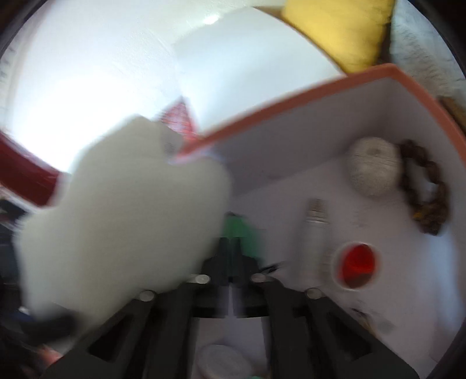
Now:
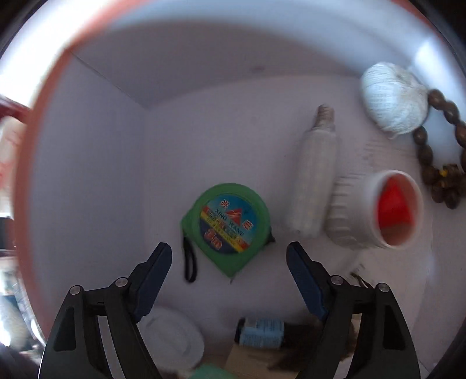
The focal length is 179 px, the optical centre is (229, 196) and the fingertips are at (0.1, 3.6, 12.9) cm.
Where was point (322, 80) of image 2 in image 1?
[318, 169]
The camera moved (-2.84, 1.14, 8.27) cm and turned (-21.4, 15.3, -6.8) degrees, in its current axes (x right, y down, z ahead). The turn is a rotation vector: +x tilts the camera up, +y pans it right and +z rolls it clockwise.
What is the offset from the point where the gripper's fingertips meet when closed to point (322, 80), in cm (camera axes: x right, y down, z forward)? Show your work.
Match in image 1: (318, 169)
Lens distortion: too large to triangulate
Depth by eye ≈ 14.4 cm
Right of the camera ≈ 10.0 cm
Down from the camera ≈ -12.5 cm
Offset = (right, down, depth) - fingertips = (10.0, -12.5, 14.4) - (0.1, 3.6, 12.9) = (9.9, -16.1, 1.5) cm
Between the fingers? no
